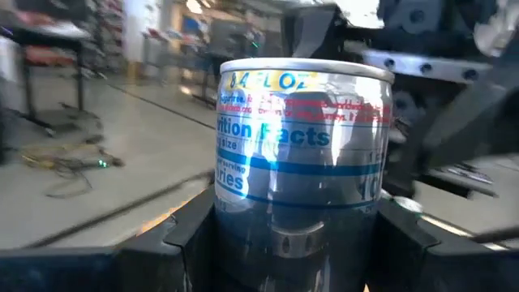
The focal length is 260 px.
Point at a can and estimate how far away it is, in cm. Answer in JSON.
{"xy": [303, 108], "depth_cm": 6.6}
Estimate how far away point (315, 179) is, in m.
0.068
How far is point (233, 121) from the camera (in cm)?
7.4
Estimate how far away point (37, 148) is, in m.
2.288
